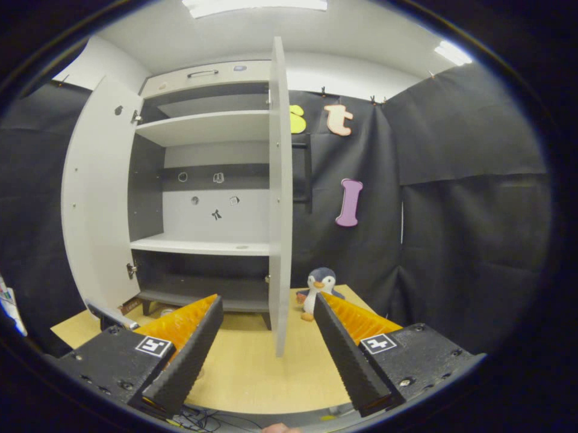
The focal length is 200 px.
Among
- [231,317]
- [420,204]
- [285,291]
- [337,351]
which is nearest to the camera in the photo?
[337,351]

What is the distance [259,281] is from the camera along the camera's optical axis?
33.51 inches

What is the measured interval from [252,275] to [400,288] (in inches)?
37.00

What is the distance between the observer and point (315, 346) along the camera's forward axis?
517 millimetres

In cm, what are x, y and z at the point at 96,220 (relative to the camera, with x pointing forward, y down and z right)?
(32.1, 0.7, -51.3)

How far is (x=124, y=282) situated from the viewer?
431 millimetres

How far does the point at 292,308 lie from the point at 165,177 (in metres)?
0.902

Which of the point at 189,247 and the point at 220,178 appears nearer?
the point at 189,247

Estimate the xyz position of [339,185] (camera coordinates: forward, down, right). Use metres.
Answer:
(1.065, -0.199, 0.290)

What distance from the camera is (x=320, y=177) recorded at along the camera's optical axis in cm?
106.2

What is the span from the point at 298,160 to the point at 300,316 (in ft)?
2.956

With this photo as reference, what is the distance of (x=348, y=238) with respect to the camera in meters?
1.092

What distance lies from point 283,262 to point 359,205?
0.912 meters

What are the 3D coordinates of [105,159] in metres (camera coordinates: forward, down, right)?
(0.327, -0.191, -0.501)

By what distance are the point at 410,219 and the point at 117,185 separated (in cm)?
137.5

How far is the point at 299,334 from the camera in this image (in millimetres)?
594

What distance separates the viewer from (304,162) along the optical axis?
41.15 inches

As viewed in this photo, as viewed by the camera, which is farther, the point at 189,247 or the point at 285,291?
the point at 189,247

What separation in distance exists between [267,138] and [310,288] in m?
0.706

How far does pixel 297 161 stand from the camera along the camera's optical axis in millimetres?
1049

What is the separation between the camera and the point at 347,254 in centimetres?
110.0

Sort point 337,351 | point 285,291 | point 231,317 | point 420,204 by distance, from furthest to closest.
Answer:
point 420,204 > point 231,317 > point 285,291 > point 337,351

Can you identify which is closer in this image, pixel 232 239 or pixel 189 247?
pixel 189 247
